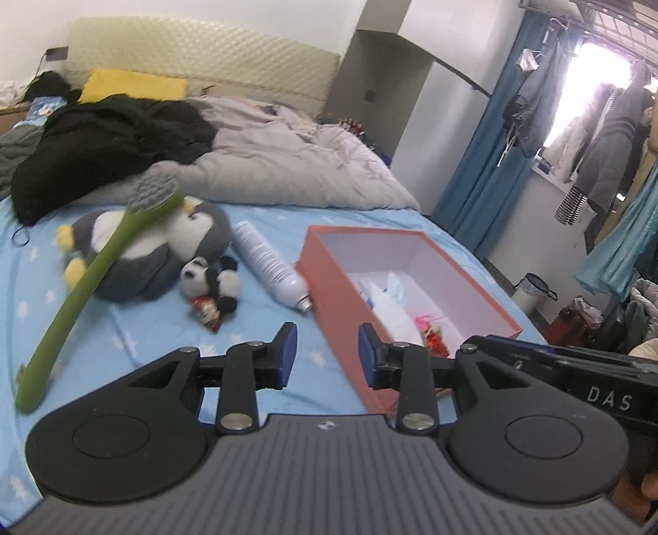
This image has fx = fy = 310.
Q: Give a pixel on the green long-handled brush, and its distance along the optical axis in cm. Write 'can't see it' for anything that's not in the picture.
A: <103, 263>, 35 centimeters
Q: Find a grey duvet. Give the pixel, then the depth in cm. Write 'can't see it' for anything that's not in the picture.
A: <287, 164>, 83 centimeters
Q: Do you see a white spray bottle anywhere?
A: Yep
